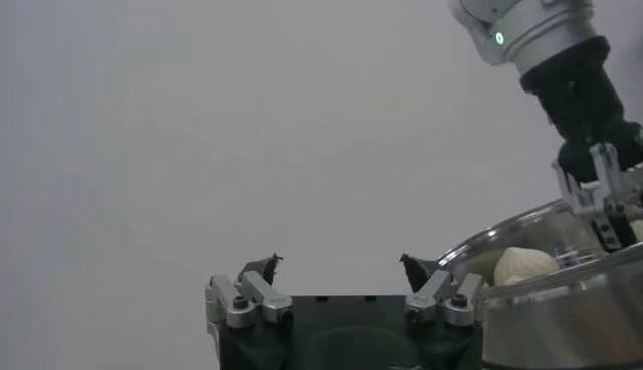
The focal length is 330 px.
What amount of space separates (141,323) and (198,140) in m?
0.366

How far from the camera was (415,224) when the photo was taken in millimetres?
687

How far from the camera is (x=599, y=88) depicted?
24.8 centimetres

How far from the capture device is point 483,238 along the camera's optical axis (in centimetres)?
49.0

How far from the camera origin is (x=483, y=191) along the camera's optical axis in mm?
712

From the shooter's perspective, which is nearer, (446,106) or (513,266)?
(513,266)

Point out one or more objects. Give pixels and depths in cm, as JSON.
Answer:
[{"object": "steamer wall", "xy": [563, 323], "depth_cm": 24.0}, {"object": "bun", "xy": [524, 266], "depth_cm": 40.2}]

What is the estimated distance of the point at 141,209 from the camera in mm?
642

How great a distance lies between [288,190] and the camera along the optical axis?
67.6 cm

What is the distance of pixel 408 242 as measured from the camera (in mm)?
680

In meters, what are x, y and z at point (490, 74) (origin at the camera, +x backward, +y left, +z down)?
(-0.764, -0.390, -0.259)

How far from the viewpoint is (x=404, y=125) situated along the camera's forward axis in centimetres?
72.0

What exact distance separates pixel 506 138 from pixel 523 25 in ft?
1.781

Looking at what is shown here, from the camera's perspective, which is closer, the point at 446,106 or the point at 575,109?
the point at 575,109

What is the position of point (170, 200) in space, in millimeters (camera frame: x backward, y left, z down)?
(-650, 302, 28)

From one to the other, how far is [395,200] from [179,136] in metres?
0.462

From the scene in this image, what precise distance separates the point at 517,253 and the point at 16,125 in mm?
888
